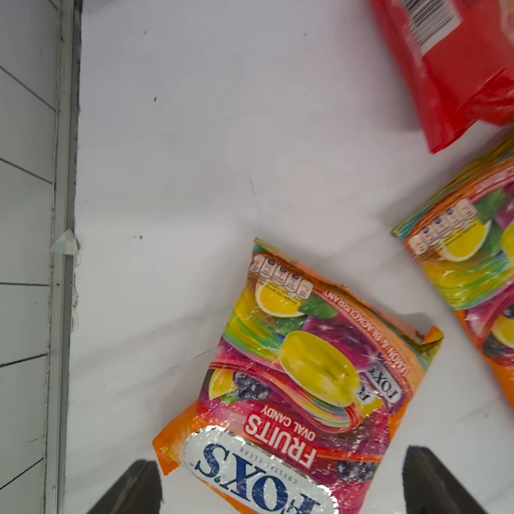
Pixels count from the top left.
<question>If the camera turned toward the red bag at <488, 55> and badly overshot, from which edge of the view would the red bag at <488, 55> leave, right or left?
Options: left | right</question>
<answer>left</answer>
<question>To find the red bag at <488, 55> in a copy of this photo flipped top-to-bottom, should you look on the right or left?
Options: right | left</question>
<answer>right</answer>
